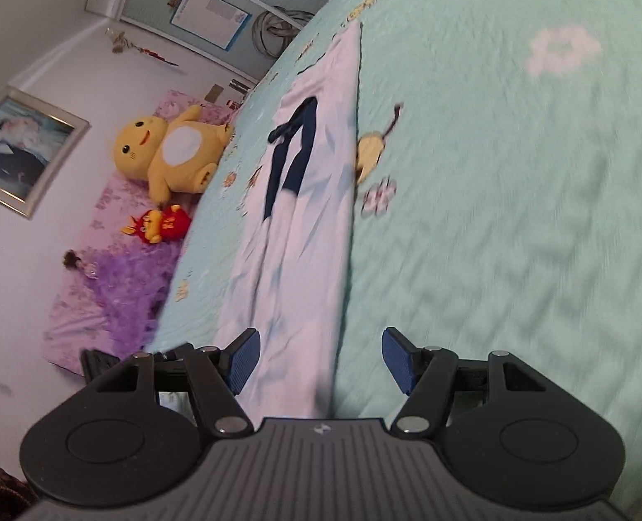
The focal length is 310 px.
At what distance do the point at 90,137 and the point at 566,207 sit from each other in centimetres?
210.2

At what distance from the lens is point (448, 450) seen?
4.7cm

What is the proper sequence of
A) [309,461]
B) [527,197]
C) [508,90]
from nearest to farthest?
1. [309,461]
2. [527,197]
3. [508,90]

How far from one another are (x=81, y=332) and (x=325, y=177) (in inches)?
52.79

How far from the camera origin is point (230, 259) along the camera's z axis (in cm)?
50.0

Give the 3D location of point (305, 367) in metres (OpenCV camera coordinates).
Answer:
(-0.010, 0.070, 0.194)

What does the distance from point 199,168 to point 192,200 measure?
189 millimetres

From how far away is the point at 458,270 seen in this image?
0.136 m

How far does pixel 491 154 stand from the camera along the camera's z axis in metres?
0.140

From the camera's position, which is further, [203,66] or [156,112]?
[203,66]

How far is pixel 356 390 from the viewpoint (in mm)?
158

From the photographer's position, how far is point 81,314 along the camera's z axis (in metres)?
1.050

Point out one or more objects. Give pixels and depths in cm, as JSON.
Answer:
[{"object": "bedspread", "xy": [508, 198], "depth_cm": 12.4}, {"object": "yellow plush toy", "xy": [170, 152], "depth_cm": 127.1}, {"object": "small red toy", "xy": [160, 225], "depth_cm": 122.6}]

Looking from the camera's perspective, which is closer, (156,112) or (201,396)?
(201,396)

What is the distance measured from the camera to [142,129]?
1.235 meters

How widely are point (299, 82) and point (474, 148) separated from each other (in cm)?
56.0

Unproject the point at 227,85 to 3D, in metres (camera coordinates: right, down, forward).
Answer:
(-0.778, -1.444, 2.185)

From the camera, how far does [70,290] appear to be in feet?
3.450
